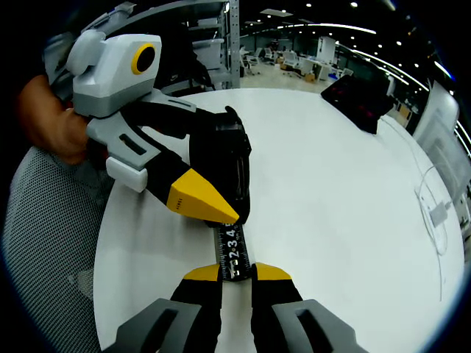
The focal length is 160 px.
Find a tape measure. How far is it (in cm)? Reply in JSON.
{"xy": [234, 262], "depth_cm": 11.9}
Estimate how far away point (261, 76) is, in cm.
262.6
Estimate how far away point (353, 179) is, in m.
0.184
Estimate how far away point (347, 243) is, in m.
0.132
